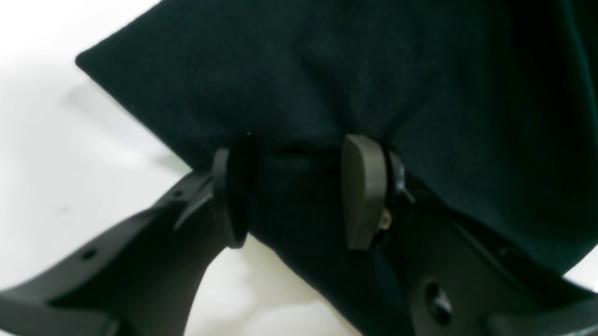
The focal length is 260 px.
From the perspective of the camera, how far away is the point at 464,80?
0.399ft

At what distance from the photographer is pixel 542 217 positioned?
0.128 meters

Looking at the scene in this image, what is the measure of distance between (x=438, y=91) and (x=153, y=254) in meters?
0.128

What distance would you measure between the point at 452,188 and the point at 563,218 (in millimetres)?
61

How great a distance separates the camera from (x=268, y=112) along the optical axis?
11.2 centimetres

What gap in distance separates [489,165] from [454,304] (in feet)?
0.300

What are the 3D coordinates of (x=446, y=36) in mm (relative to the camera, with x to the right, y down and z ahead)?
(68, -60, 118)

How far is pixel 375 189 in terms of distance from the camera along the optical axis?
0.270 ft

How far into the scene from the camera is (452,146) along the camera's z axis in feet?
0.407

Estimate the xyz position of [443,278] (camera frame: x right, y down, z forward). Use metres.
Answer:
(0.037, 0.029, 0.067)

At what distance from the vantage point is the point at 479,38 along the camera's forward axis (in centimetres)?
12.0

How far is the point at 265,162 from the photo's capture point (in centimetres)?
11.6

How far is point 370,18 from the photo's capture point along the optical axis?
0.113 metres

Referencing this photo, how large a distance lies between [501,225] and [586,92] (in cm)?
7.2

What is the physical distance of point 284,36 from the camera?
0.365 ft

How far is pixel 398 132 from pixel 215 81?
0.273ft

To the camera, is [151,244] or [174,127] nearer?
[151,244]

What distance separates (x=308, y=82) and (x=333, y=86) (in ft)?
0.036

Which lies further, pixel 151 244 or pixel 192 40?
pixel 192 40

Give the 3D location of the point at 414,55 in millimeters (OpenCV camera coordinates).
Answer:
(52, -51, 117)

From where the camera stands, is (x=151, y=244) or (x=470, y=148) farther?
(x=470, y=148)
